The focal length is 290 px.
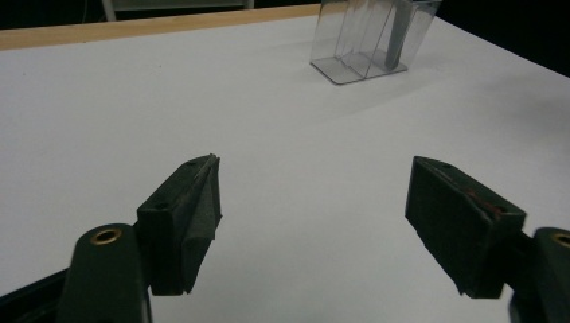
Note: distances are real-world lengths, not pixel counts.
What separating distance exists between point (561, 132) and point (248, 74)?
0.363 m

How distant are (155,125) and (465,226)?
232mm

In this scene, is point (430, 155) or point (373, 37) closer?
point (430, 155)

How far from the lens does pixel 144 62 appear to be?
306 mm

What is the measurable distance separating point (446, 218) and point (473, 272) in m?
0.015

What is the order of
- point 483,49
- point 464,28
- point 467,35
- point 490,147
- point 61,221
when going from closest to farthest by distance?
point 61,221 < point 490,147 < point 483,49 < point 467,35 < point 464,28

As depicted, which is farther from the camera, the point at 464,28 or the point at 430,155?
the point at 464,28

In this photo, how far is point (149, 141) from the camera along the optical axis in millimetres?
228

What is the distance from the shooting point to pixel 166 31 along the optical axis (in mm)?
399

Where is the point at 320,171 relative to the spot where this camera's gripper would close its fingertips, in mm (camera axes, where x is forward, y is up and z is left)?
(120, 0, -19)

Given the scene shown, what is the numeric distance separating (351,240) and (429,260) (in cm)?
5.3

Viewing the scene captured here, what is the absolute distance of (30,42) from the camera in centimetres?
33.5

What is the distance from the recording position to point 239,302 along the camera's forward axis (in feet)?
0.513

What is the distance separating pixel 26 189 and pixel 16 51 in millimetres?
190

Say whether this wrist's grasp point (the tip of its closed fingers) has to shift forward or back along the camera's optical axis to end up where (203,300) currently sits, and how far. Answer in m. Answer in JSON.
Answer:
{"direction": "forward", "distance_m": 0.041}

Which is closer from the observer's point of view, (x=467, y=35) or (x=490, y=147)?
(x=490, y=147)

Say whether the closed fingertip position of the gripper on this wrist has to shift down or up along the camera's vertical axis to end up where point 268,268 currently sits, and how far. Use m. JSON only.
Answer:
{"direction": "down", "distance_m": 0.055}

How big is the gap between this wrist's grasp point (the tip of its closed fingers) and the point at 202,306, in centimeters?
9.5

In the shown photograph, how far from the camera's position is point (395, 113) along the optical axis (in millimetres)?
309

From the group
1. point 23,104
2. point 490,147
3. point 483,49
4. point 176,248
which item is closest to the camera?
point 176,248

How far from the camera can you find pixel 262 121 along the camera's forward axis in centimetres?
26.7

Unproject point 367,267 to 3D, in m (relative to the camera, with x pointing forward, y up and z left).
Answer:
(0.181, -0.066, -0.051)

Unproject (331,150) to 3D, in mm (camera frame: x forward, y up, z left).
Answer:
(253, 10, -40)

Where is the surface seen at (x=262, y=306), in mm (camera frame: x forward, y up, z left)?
(157, -78, 12)

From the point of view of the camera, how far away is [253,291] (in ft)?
0.530

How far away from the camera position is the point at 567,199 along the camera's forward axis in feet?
0.833

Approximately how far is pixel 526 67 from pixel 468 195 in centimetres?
53.0
